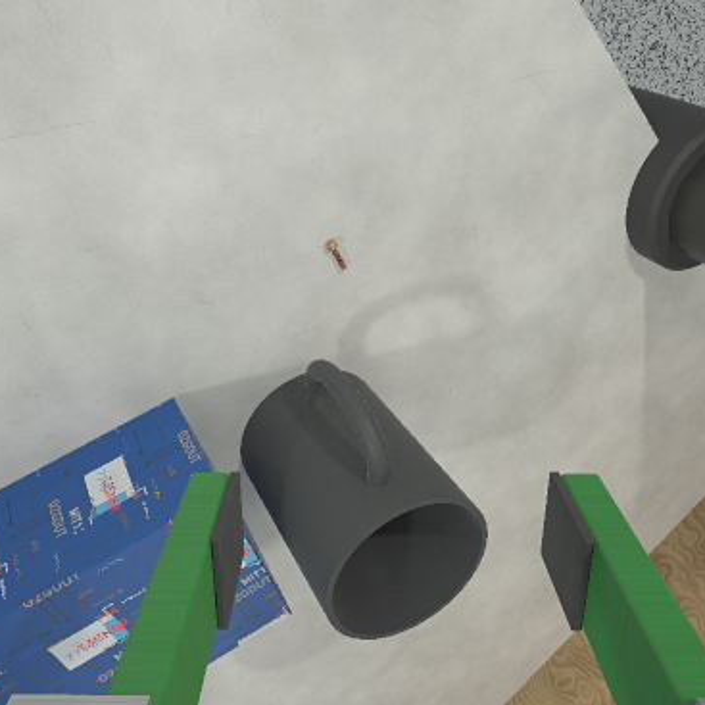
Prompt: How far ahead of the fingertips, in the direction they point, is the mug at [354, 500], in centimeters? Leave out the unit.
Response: 13.1

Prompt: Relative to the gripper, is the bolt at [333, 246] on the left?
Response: yes

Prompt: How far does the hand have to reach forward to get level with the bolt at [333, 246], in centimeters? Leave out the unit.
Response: 20.3

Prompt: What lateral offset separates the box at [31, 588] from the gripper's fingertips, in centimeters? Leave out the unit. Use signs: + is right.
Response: -13.3

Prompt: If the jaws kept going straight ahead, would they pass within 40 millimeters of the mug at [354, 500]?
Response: no

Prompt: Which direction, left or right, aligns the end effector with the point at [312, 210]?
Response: left

